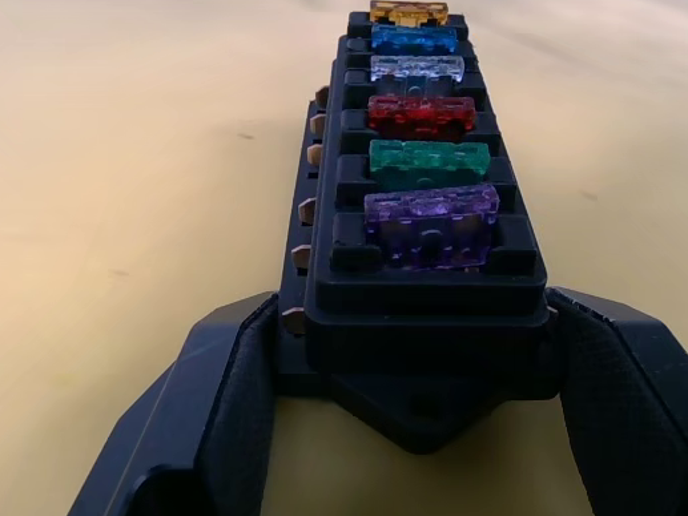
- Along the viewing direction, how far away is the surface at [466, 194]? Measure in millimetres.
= 90
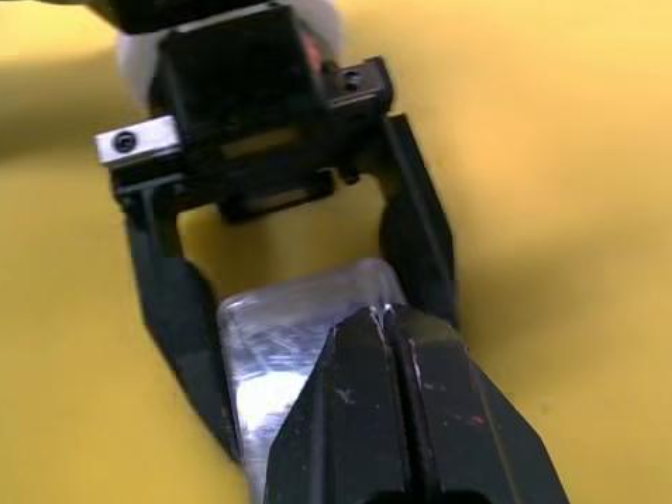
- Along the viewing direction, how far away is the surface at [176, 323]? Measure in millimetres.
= 142
